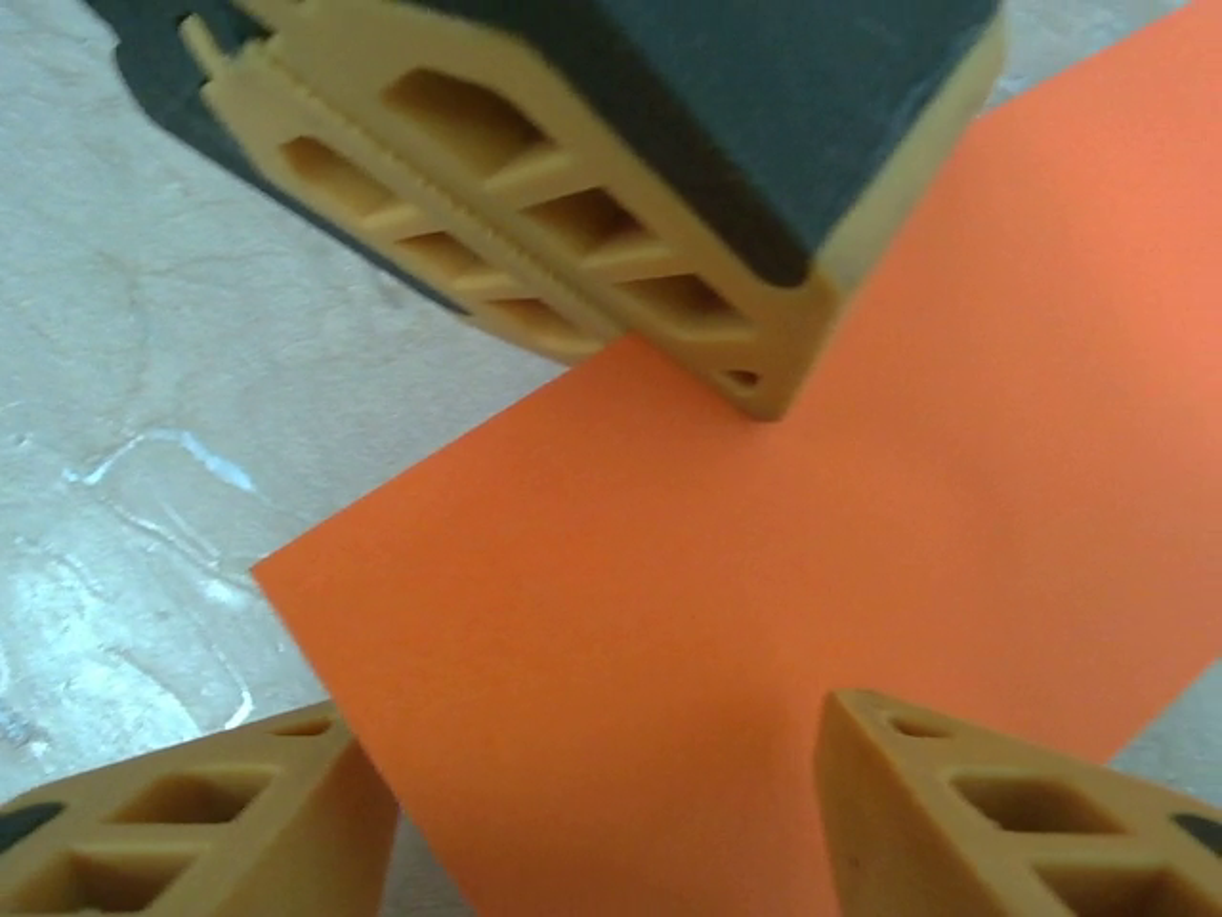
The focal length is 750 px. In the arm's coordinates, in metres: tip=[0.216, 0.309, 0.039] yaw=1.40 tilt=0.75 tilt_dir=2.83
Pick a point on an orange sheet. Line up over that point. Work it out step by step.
Orange sheet: at (766, 593)
Spot straight below the gripper: (612, 725)
Gap right in the picture ≈ 0.020 m
Gap up in the picture ≈ 0.016 m
Picture right, in the arm's axes = (cos(yaw), sin(yaw)) = (cos(1.40), sin(1.40)) = (0.170, 0.985)
Picture up, in the arm's axes = (-sin(yaw), cos(yaw)) = (-0.985, 0.170)
Move = gap right × picture right + gap up × picture up = 0.020 × (0.170, 0.985) + 0.016 × (-0.985, 0.170) = (-0.012, 0.022) m
New position = tip + move = (0.216, 0.309) + (-0.012, 0.022) = (0.204, 0.331) m
Length of the move = √((-0.012)² + 0.022²) = 0.025 m
Already lined up (within 0.02 m)? 0.025 ≥ 0.02, so no
